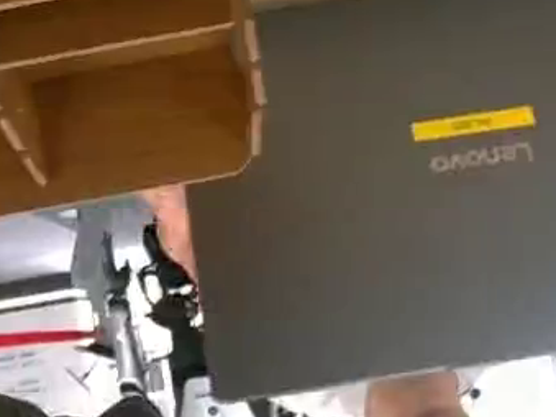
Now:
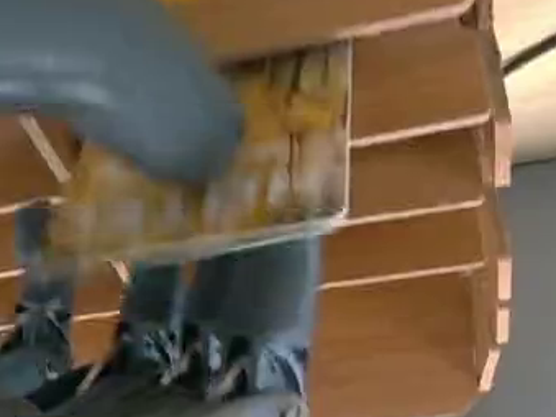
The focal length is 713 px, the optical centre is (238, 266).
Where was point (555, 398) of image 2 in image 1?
[328, 187]
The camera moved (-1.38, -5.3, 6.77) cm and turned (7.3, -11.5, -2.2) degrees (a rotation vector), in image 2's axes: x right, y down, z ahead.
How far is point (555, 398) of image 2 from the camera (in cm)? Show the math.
Same point in image 1: (328, 187)
Lens distortion: small
Without the rotation = (328, 187) rotated by (-7.3, 11.5, 2.2) degrees = (480, 283)
Parallax in y = 283 − 398 = -115 px
Pixels from centre = 283 − 266 = 17 px
Depth = (focal length × move down − pixels from centre × move ahead) / parallax = (713 × (-5.3) − 17 × 6.77) / (-115) = (-3778.9 − 115.09) / (-115) = -3893.99 / (-115) = 33.9 cm
